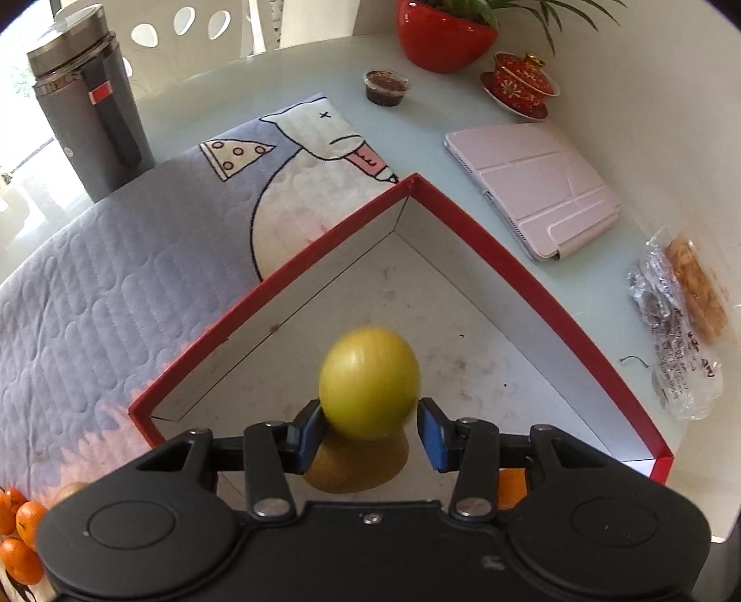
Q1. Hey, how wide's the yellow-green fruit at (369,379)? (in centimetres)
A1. Somewhere near 3.9 cm.

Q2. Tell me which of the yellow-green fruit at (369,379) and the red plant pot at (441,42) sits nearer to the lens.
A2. The closer one is the yellow-green fruit.

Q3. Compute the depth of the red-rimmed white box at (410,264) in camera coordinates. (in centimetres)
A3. Somewhere near 25.8 cm.

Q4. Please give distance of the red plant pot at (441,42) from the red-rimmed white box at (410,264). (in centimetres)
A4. Around 36.1 cm.

